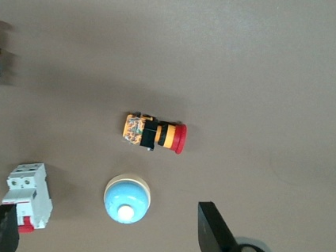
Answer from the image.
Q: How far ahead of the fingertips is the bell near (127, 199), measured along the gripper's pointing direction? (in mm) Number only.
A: 222
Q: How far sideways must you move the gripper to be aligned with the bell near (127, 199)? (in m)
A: 0.012 to the right
